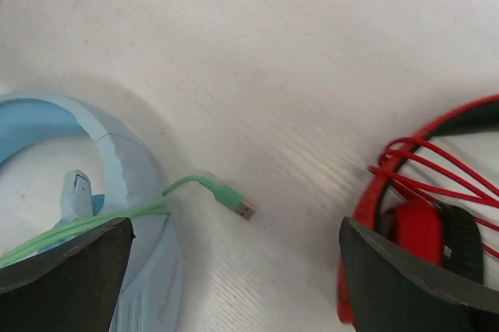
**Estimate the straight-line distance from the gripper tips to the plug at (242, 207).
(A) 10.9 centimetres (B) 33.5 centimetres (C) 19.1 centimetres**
(A)

